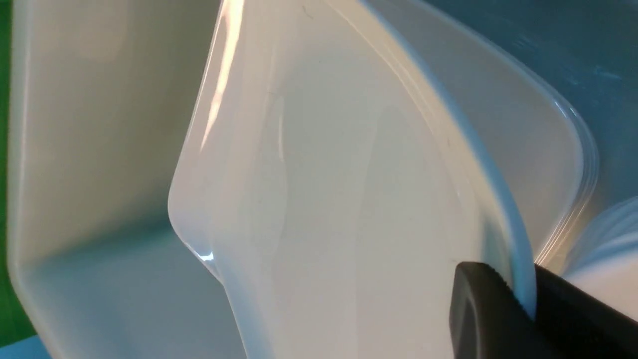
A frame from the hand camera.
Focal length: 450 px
**Question:** From where the camera stands, is the large white plate at <349, 189> or point <510, 329> closer? Reply in plain English.
**Answer:** Of the two, the large white plate at <349, 189> and point <510, 329>, the one nearest the camera is point <510, 329>.

**Question:** What depth does the camera see point <36, 185> at in millimetres? Reply in plain English.
**Answer:** From the lens, point <36, 185> is about 332 mm away.

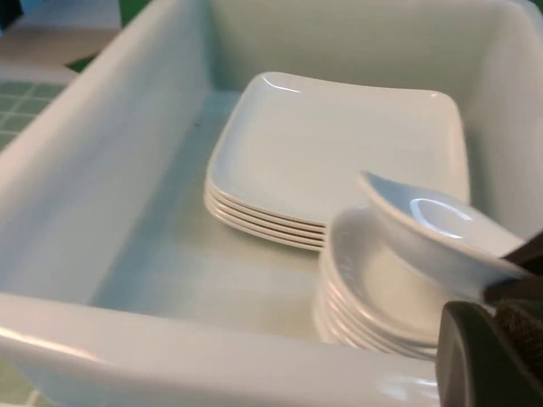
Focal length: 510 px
**Question:** From where the camera stands, is point <324, 298> or point <388, 79> closer? Reply in plain English.
**Answer:** Of the two, point <324, 298> and point <388, 79>, the one nearest the camera is point <324, 298>.

**Question:** What depth does the camera see point <145, 161> at in millimetres? Reply in plain English.
**Answer:** From the lens, point <145, 161> is about 489 mm away.

